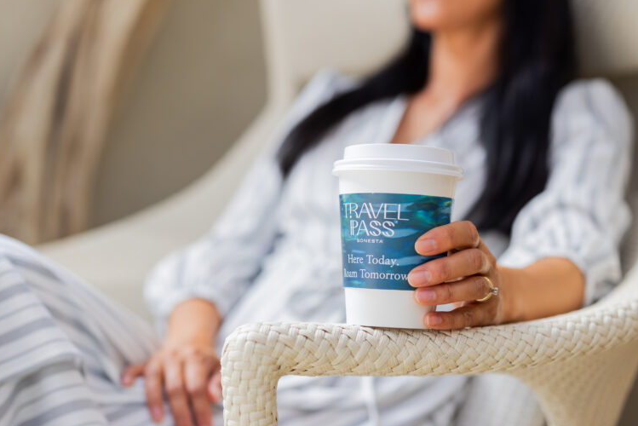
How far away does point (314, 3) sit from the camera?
4.44ft

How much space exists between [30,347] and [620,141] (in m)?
0.71

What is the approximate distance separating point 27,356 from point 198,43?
5.45ft

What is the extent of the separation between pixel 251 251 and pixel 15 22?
130 cm

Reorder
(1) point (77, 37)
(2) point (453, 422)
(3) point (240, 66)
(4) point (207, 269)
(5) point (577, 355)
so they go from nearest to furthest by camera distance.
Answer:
(5) point (577, 355) → (2) point (453, 422) → (4) point (207, 269) → (1) point (77, 37) → (3) point (240, 66)

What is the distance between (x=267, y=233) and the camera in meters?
1.09

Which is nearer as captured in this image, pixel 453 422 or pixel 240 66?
pixel 453 422

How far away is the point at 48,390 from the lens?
654 millimetres

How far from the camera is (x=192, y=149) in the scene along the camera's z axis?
7.26 ft

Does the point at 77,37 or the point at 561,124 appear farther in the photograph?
the point at 77,37

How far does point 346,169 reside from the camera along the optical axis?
1.63 feet

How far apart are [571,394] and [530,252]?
0.52 ft

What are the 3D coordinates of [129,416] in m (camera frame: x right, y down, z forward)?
(-0.19, 0.20, 0.73)

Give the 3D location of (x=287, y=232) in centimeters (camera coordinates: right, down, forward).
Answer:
(-5, 3, 106)

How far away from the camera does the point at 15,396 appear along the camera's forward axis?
2.15ft

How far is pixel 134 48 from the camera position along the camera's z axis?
1.78 meters

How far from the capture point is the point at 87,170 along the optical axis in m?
1.82

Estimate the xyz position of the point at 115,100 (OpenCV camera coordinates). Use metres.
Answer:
(-0.50, -0.28, 1.82)

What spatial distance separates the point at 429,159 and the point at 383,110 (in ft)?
2.12

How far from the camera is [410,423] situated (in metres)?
0.77

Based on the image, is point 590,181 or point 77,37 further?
point 77,37

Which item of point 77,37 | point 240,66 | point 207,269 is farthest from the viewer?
point 240,66

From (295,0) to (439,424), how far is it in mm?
862
